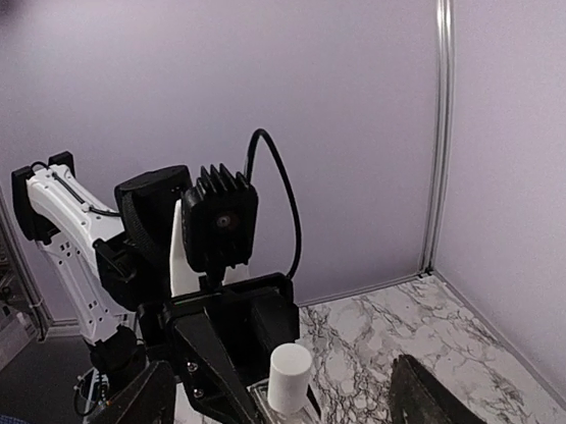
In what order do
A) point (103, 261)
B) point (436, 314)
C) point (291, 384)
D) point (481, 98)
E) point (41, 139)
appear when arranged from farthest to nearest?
point (436, 314) → point (481, 98) → point (41, 139) → point (103, 261) → point (291, 384)

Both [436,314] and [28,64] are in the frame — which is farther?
[436,314]

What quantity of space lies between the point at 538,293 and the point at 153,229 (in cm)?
68.4

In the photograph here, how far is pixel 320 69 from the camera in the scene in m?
0.671

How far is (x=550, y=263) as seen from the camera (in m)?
0.521

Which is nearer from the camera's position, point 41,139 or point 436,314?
point 41,139

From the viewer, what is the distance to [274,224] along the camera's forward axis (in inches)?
30.19

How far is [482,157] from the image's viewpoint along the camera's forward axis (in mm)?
682

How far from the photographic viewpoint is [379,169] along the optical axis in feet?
2.593

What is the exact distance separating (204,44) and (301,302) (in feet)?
2.017

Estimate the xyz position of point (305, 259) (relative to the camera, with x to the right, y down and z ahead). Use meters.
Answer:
(0.053, 0.111, 0.822)

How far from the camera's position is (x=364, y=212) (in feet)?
2.688

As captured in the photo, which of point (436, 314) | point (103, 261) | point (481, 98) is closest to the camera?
point (103, 261)

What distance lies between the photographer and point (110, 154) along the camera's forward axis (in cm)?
62.8

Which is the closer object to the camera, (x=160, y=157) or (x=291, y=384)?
(x=291, y=384)

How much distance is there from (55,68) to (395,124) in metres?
0.731

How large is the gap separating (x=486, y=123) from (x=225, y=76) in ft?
1.813

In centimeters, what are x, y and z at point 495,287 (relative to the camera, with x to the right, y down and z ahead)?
(47.4, 17.3, 67.8)

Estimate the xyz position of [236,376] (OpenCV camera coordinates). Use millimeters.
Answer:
(-22, 78, 154)

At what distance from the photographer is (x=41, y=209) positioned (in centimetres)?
37.5

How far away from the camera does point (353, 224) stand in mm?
823

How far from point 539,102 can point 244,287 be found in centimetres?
61.8

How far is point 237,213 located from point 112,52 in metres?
0.569
